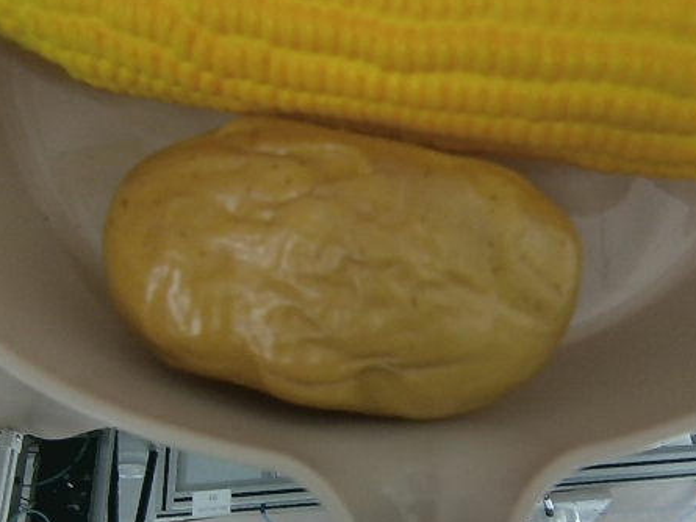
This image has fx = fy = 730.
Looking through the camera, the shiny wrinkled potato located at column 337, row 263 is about 11.2 cm away.
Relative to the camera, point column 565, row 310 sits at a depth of 12.0 cm.
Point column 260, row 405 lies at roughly 12.5 cm from the camera.
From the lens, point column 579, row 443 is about 10.9 cm away.
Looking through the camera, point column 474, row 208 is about 11.7 cm away.
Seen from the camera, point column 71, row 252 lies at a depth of 15.6 cm.
